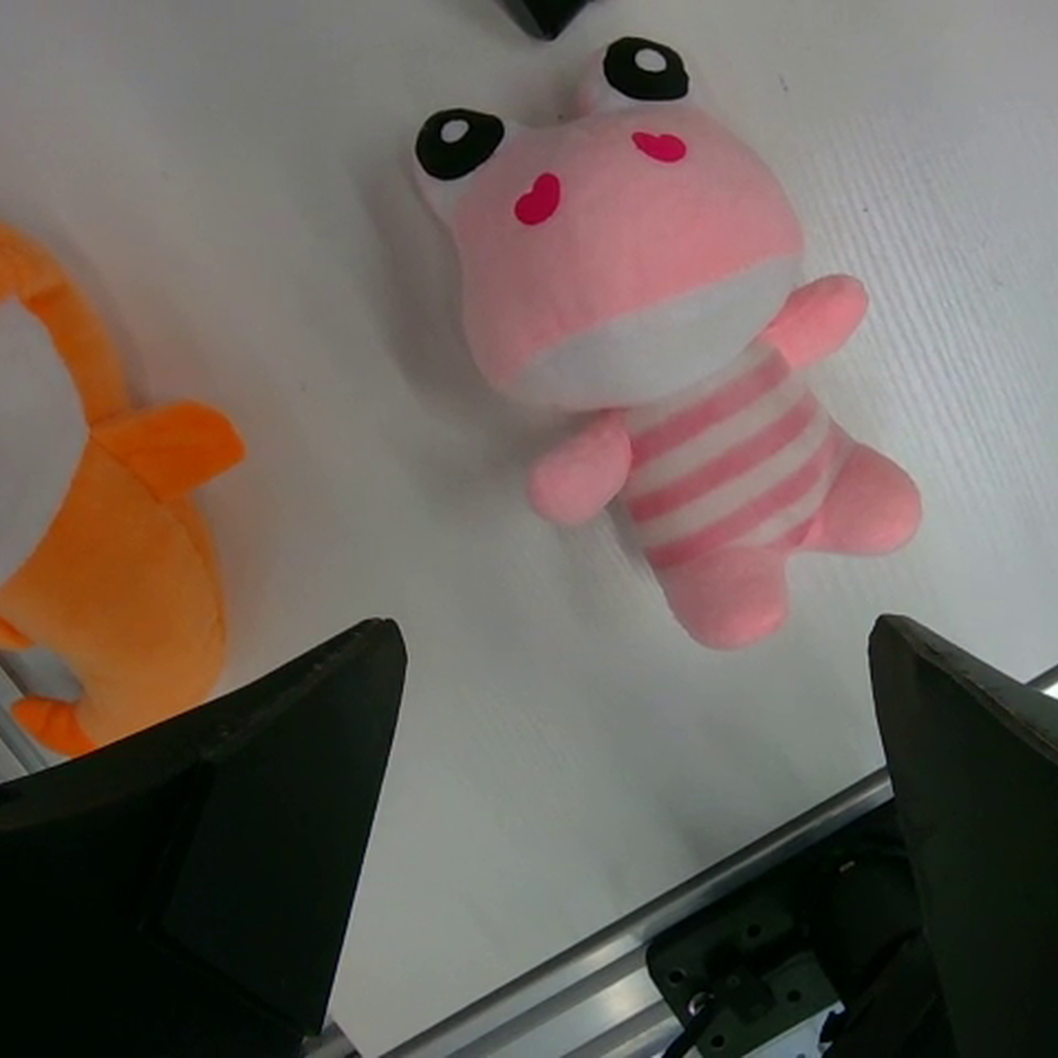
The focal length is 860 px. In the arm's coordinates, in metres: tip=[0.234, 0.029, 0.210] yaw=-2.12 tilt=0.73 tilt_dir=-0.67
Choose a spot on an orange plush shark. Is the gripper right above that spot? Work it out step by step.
Orange plush shark: pixel (60, 538)
Going straight down, the gripper lands at: (594, 528)
Offset right in the picture ≈ -0.158 m
Offset up in the picture ≈ 0.003 m
Picture right, in the arm's axes = (cos(yaw), sin(yaw)) = (cos(-2.12), sin(-2.12)) = (-0.522, -0.853)
Picture up, in the arm's axes = (-sin(yaw), cos(yaw)) = (0.853, -0.522)
Move = offset right × picture right + offset up × picture up = -0.158 × (-0.522, -0.853) + 0.003 × (0.853, -0.522) = (0.085, 0.133) m
Goal = tip + move = (0.234, 0.029) + (0.085, 0.133) = (0.319, 0.162) m
Distance to move = √(0.085² + 0.133²) = 0.158 m
Lined up (within 0.02 m)? 0.158 ≥ 0.02, so no
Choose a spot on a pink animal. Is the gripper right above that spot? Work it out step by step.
Pink animal: pixel (629, 241)
Going straight down, the gripper lands at: (594, 528)
Offset right in the picture ≈ 0.009 m
Offset up in the picture ≈ 0.087 m
Picture right, in the arm's axes = (cos(yaw), sin(yaw)) = (cos(-2.12), sin(-2.12)) = (-0.522, -0.853)
Picture up, in the arm's axes = (-sin(yaw), cos(yaw)) = (0.853, -0.522)
Move = offset right × picture right + offset up × picture up = 0.009 × (-0.522, -0.853) + 0.087 × (0.853, -0.522) = (0.070, -0.053) m
Goal = tip + move = (0.234, 0.029) + (0.070, -0.053) = (0.304, -0.024) m
Distance to move = √(0.070² + (-0.053)²) = 0.088 m
Lined up (within 0.02 m)? 0.088 ≥ 0.02, so no
